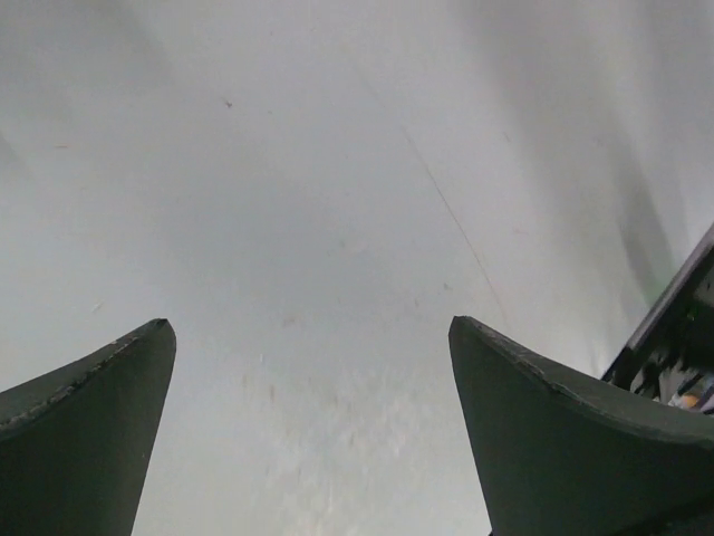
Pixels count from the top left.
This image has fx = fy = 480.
- Verify: the point at column 239, row 347 has smaller depth from the camera than the point at column 490, row 487.
- Nope.
- Which of the point at column 350, row 314 or the point at column 219, row 104 is the shorter distance from the camera?
- The point at column 219, row 104.
- Roughly how far is the point at column 252, row 113 from the point at column 490, row 487 in the actual scene?
- Approx. 0.178 m.
- Distance to the point at column 252, row 113 exceeds distance to the point at column 59, row 447 by how much?
- Approx. 0.139 m.
- What's the distance to the point at column 126, row 341 from the camera position?
- Approx. 0.115 m.
- Tell me how far it is between the point at column 59, row 447 and the point at column 239, row 347.
- Approx. 0.150 m.
